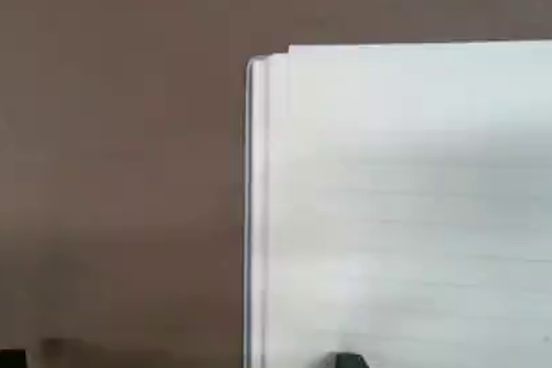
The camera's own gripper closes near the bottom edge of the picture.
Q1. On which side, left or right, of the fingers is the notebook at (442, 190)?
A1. Confirmed: right.

